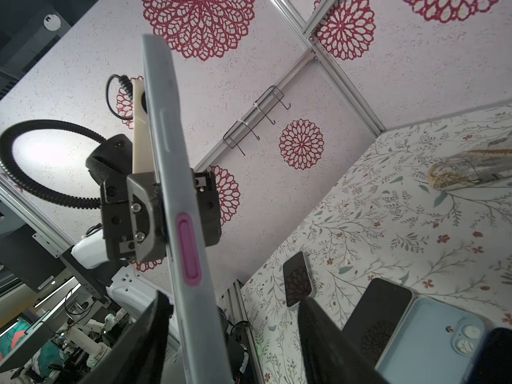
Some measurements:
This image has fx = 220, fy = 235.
from the camera's view, the pink side button at (184, 242) is, relative to the light blue phone case at (434, 346), on the left.
In image terms, the vertical direction the light blue phone case at (434, 346) must move to reach the pink side button at (184, 242) is up.
Judged by distance to the camera, the light blue phone case at (434, 346) versus the pink side button at (184, 242) is farther.
